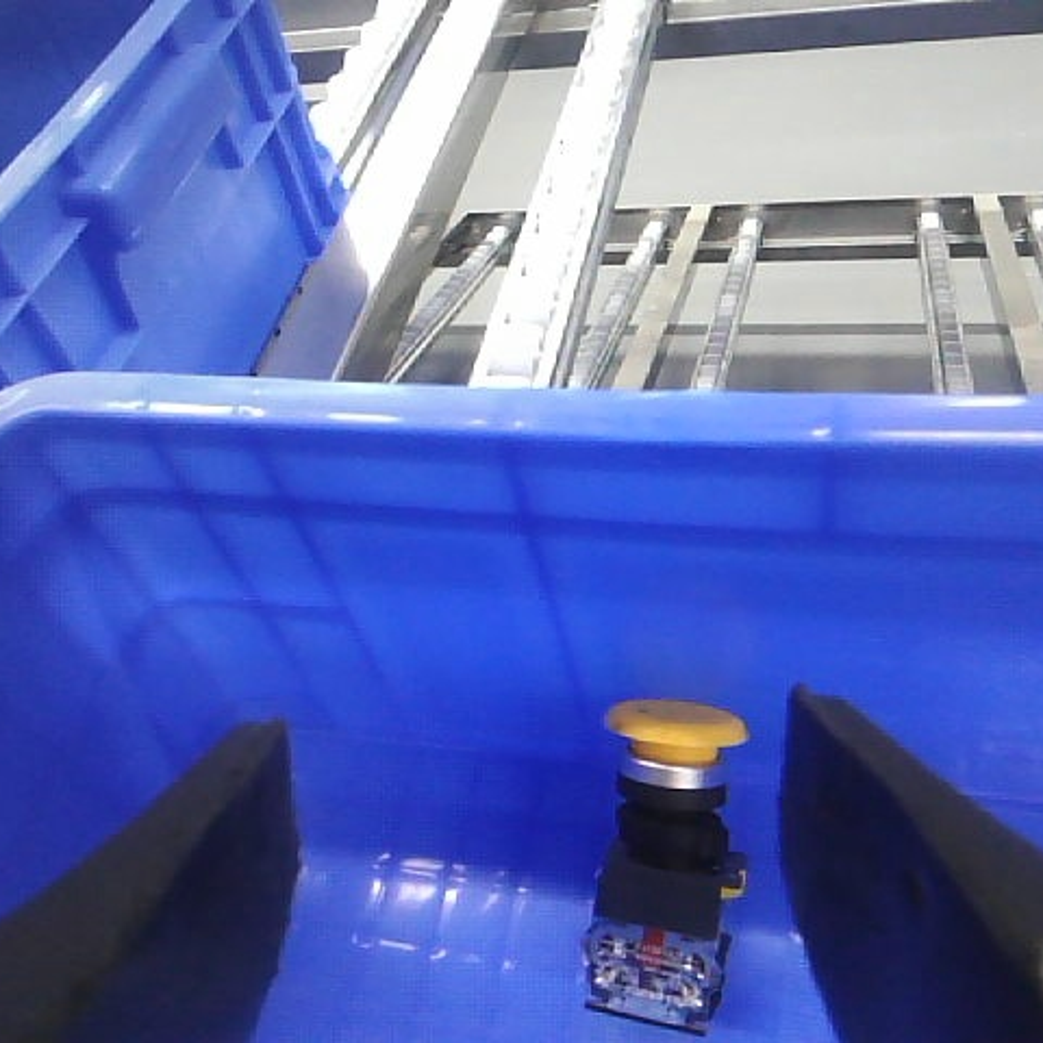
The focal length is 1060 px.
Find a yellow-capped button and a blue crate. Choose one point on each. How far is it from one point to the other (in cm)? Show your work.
Yellow-capped button: pixel (679, 733), depth ≈ 26.6 cm
Blue crate: pixel (122, 566), depth ≈ 29.0 cm
Offset in the image plane ≈ 15.3 cm
Depth offset = 29.0 - 26.6 = 2.4 cm
Straight-line distance = √(offset in the image plane² + depth offset²) = √(15.3² + 2.4²) = 15.5 cm
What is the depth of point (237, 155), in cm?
45.6
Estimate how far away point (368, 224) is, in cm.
56.0
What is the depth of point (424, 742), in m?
0.340
